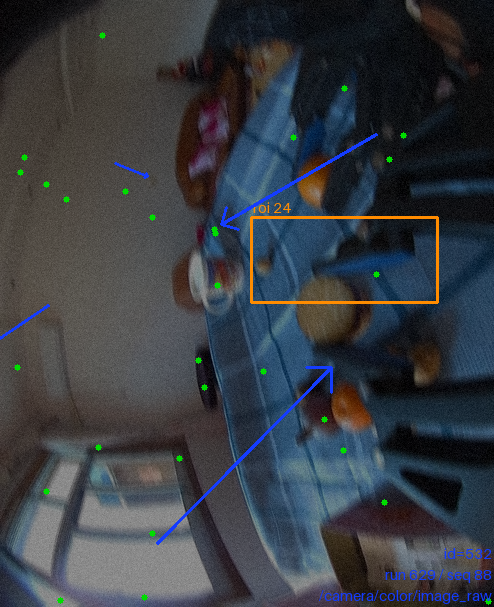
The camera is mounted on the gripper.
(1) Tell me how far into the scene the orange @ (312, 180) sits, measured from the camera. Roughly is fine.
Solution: I'd say 13 cm.
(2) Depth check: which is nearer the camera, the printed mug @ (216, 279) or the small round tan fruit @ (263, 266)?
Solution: It's the small round tan fruit.
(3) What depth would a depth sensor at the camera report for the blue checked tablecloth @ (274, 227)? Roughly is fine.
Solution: 35 cm or so.
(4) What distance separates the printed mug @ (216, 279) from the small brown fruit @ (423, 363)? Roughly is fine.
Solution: Roughly 39 cm.
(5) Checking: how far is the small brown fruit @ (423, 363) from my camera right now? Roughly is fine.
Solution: Roughly 12 cm from the viewpoint.
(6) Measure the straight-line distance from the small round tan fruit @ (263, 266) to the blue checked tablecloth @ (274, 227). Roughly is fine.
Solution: Around 7 cm.
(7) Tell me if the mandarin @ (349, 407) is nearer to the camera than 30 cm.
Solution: Yes
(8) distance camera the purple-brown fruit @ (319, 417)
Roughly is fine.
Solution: It's about 21 cm away.
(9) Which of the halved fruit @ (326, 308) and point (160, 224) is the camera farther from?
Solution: Point (160, 224) is the farther one.
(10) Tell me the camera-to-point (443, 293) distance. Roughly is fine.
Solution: It's about 12 cm away.
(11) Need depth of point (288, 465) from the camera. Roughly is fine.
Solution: It's about 31 cm away.
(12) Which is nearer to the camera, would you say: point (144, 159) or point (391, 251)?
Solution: point (391, 251)
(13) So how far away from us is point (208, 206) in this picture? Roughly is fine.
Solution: It's roughly 236 cm from the lens.
